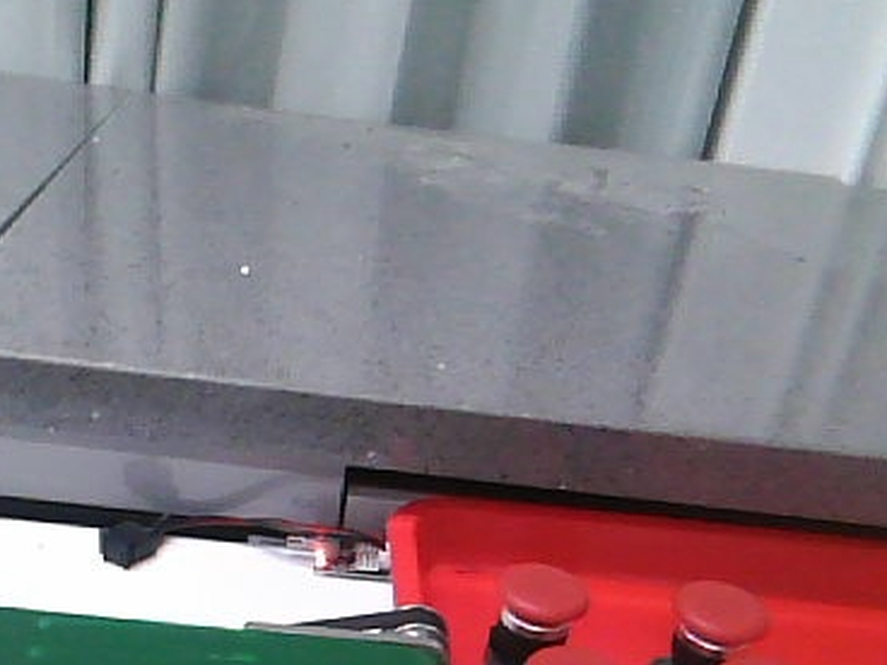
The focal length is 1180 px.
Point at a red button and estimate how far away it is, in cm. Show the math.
Position in the image: (719, 615)
Endpoints: (678, 614), (767, 614)
Size in pixels = 767 - 678 = 89 px
Actual size ≈ 3.6 cm
Depth = focal length · actual size / size in pixels = 1180 · 3.6 / 89 = 47.7 cm
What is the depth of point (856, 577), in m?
0.624
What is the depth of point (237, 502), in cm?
63.4
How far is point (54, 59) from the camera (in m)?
1.092
